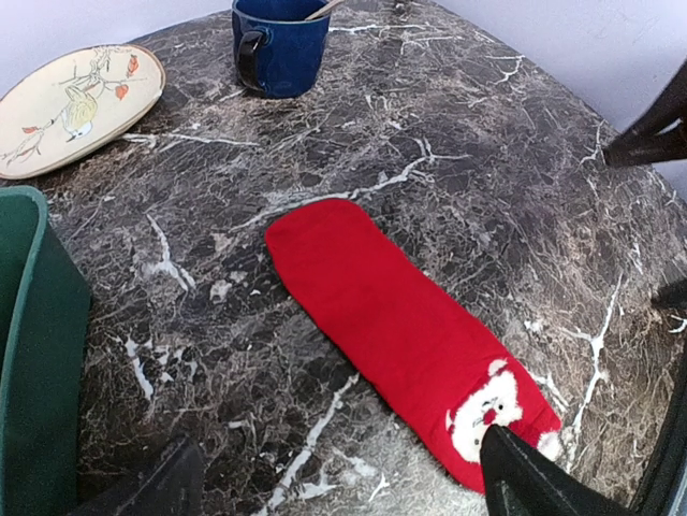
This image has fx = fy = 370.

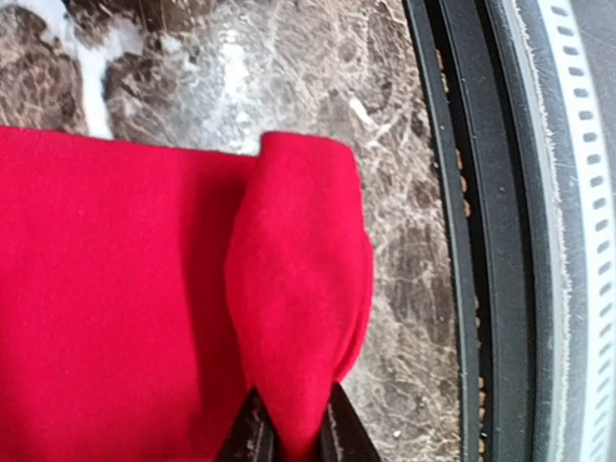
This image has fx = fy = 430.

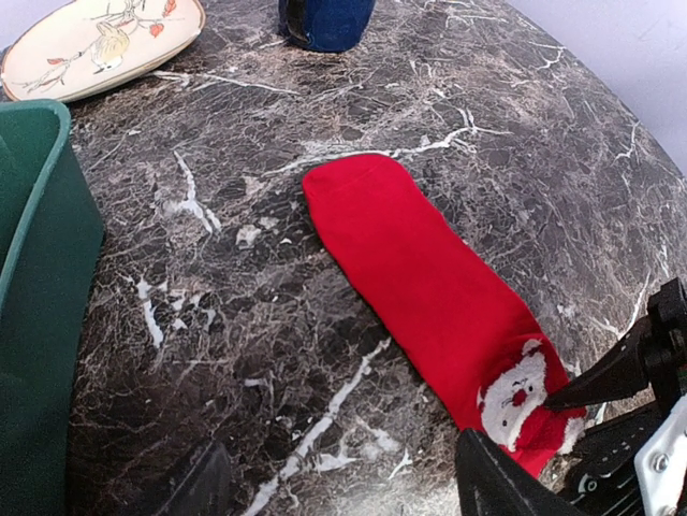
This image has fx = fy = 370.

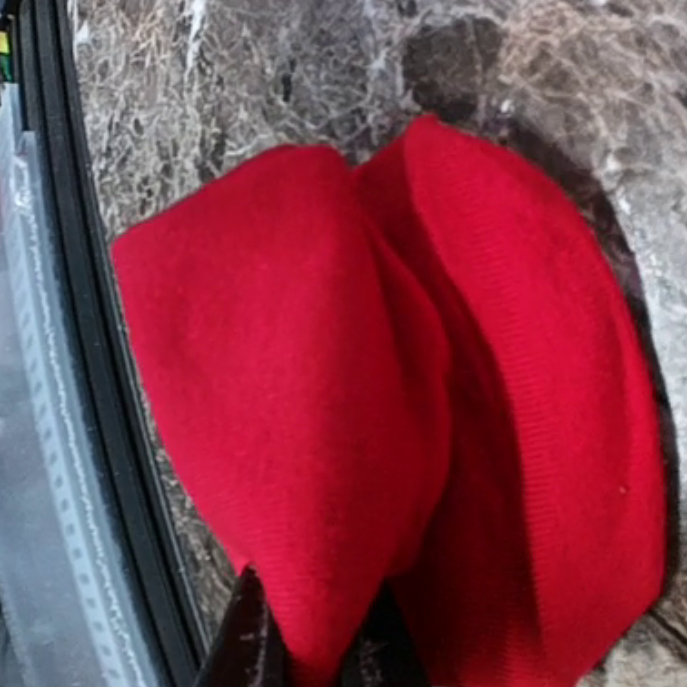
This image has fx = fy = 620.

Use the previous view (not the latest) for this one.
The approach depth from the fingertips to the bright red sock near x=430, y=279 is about 0.123 m.
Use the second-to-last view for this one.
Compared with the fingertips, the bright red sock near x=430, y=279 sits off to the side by 0.053 m right.
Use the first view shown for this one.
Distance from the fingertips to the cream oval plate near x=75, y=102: 0.377 m.
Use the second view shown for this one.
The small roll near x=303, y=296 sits 0.032 m from the gripper's fingertips.
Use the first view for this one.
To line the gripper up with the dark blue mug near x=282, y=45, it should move 0.046 m left and 0.137 m up.
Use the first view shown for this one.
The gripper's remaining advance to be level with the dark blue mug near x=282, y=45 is 0.257 m.
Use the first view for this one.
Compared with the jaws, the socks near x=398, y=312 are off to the right.
